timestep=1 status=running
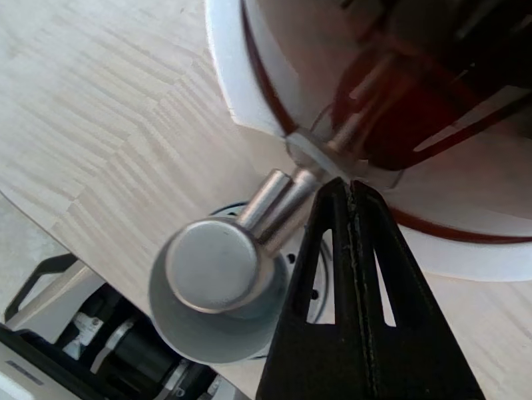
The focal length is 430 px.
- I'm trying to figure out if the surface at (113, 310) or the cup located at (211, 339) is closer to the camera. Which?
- the cup located at (211, 339)
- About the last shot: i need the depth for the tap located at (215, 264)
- about 0.107m
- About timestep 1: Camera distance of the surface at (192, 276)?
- about 0.107m
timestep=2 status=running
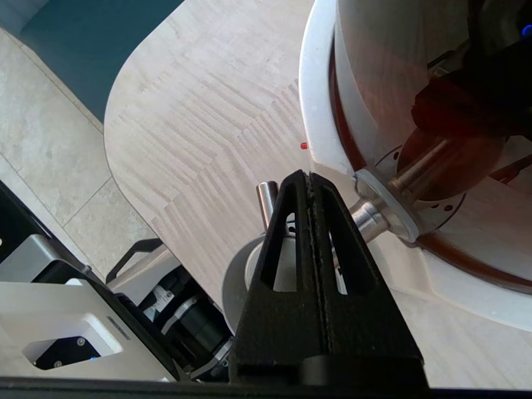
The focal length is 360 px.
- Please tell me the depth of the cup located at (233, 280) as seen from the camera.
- about 0.315m
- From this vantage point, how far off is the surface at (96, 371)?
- about 0.334m
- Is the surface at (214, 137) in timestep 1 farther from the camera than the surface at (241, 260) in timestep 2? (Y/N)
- Y
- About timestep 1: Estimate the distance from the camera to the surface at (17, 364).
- about 0.422m
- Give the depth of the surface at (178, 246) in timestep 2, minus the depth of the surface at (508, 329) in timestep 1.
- 0.058m
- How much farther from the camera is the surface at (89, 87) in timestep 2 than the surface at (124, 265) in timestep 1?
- 0.516m
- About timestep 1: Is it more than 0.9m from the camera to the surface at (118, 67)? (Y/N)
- N
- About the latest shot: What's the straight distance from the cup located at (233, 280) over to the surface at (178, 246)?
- about 0.114m
